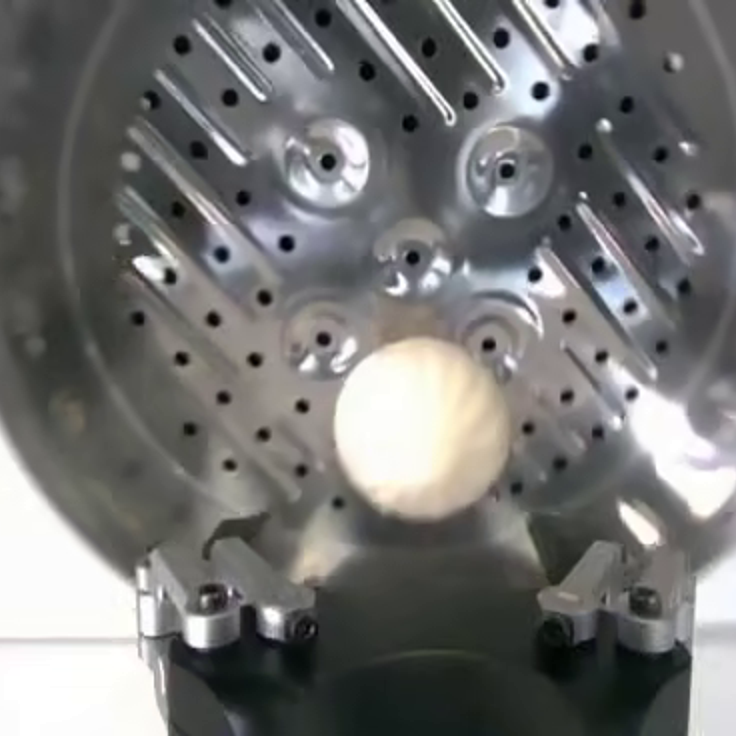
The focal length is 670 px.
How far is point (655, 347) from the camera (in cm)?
29.6
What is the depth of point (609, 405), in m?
0.305
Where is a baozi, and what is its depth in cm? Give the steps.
Position in the image: (415, 425)
Edges: (358, 365), (485, 492)
Size in pixels = sqrt((485 - 358)**2 + (492 - 365)**2) = 180 px
True size ~ 7.6 cm
Depth = focal length * true size / size in pixels = 670 * 7.6 / 180 = 28.3 cm
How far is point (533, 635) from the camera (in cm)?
15.1
